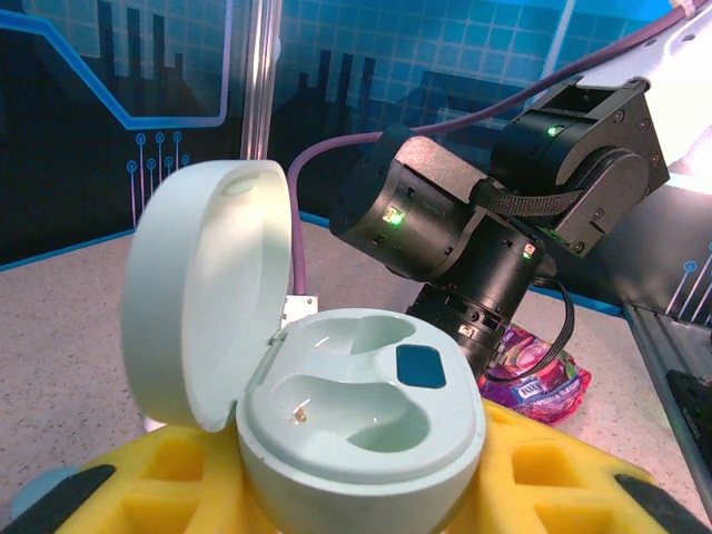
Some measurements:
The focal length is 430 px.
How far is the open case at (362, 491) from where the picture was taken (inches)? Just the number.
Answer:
2.2
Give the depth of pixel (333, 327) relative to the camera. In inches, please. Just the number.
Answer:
3.7
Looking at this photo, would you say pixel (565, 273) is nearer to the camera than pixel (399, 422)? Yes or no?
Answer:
No
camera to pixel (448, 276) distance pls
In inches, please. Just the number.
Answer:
9.7
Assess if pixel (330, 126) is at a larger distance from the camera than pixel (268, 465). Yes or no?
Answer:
Yes
